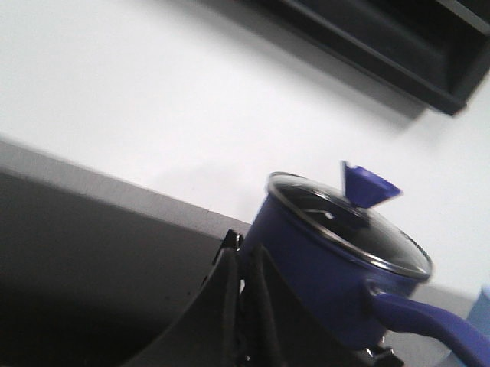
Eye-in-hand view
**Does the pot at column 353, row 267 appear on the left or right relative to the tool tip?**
right

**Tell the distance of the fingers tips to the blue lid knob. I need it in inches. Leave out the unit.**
9.5

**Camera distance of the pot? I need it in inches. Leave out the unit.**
11.6

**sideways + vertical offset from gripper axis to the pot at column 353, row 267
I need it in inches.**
right: 3.4, then down: 4.1

